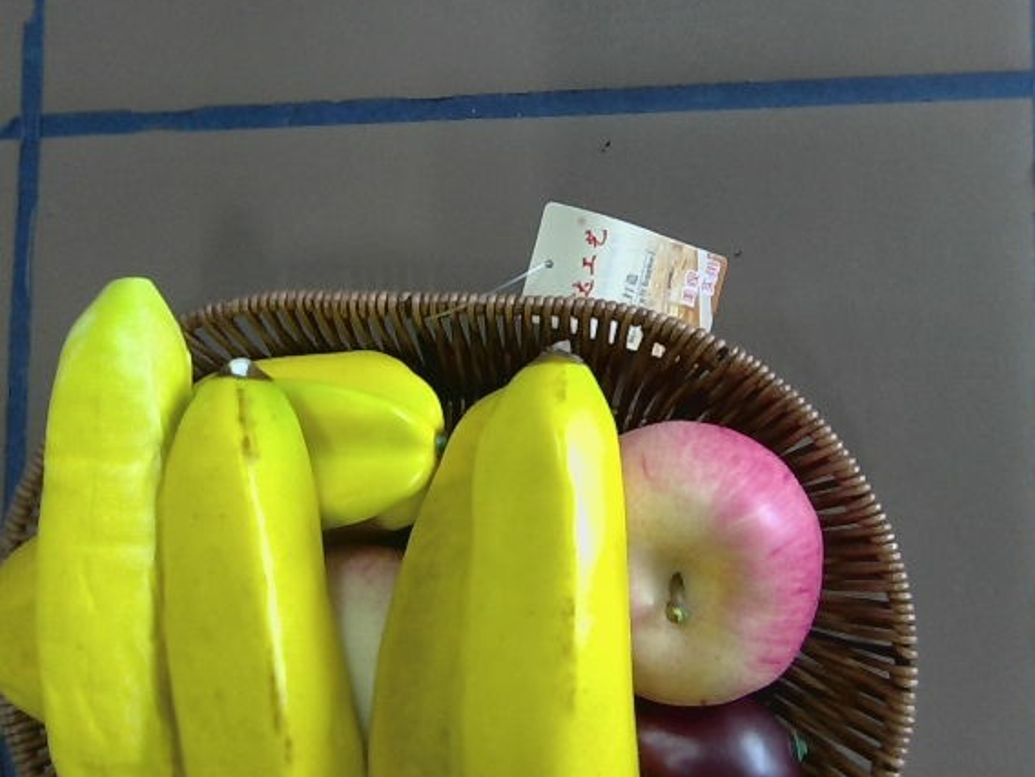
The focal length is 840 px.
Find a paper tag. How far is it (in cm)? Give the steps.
Pixel: (609, 259)
Endpoints: (534, 246), (719, 293)
Size in the image = √((719 - 534)² + (293 - 246)²) = 191 px
True size ≈ 7.2 cm
Distance from the camera = focal length × true size / size in the image = 840 × 7.2 / 191 = 31.7 cm
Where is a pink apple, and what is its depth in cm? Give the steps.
Pixel: (722, 524)
Endpoints: (718, 428), (733, 699)
Size in the image = √((733 - 718)² + (699 - 428)²) = 271 px
True size ≈ 7.6 cm
Distance from the camera = focal length × true size / size in the image = 840 × 7.6 / 271 = 23.6 cm
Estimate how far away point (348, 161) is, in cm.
33.4
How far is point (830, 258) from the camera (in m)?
0.310
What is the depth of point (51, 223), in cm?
34.9
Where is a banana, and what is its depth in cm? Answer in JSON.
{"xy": [268, 734], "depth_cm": 21.1}
